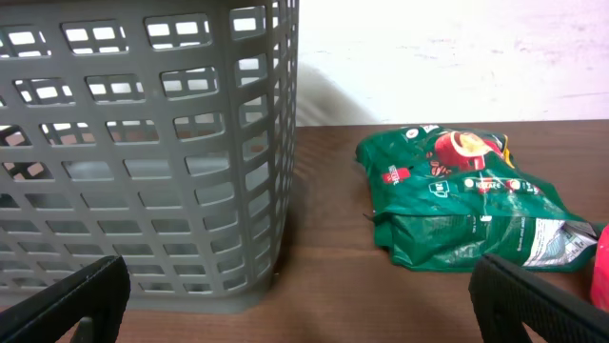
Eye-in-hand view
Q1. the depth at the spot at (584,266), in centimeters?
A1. 28.7cm

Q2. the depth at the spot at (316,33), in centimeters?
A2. 53.5cm

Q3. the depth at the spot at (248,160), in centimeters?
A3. 18.6cm

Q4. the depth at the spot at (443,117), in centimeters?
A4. 59.4cm

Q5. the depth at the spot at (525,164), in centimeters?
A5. 45.3cm

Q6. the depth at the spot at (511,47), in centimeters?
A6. 51.9cm

